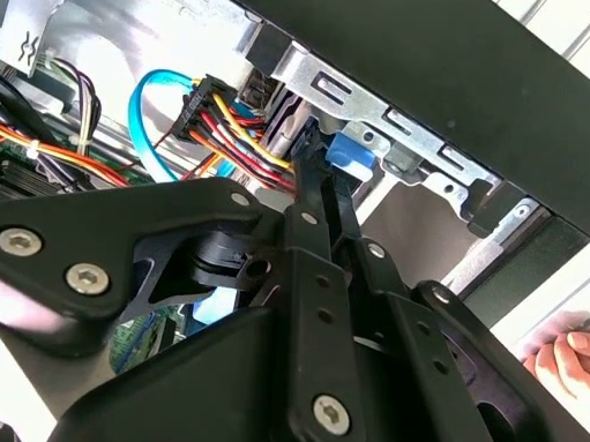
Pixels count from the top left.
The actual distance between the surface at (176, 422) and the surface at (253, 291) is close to 48 mm.
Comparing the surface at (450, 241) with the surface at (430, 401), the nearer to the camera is the surface at (430, 401).
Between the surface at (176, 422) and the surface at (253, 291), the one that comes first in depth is the surface at (176, 422).
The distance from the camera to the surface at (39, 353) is 66 mm.
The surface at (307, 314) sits 82 mm from the camera.
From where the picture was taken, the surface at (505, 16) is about 121 mm away.
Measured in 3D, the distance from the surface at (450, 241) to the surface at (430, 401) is 126 mm.
